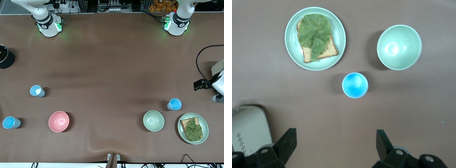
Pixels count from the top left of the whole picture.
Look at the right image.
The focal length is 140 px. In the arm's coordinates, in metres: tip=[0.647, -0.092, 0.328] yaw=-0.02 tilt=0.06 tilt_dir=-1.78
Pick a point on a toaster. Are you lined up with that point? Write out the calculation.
Toaster: pixel (247, 127)
Spot straight below the gripper: (343, 89)
Offset right in the image: about -0.288 m
Offset up in the image: about -0.096 m
Image right, in the arm's axes = (cos(yaw), sin(yaw)) = (cos(-0.02), sin(-0.02)) = (1.000, -0.020)
Image up, in the arm's axes = (-sin(yaw), cos(yaw)) = (0.020, 1.000)
Move = offset right * image right + offset up * image up = -0.288 * (1.000, -0.020) + (-0.096) * (0.020, 1.000) = (-0.290, -0.090) m
Target = tip + move = (0.647, -0.092) + (-0.290, -0.090) = (0.357, -0.182) m
Distance to move = sqrt((-0.290)^2 + (-0.090)^2) = 0.304 m
Lined up (within 0.02 m)? 0.304 >= 0.02, so no
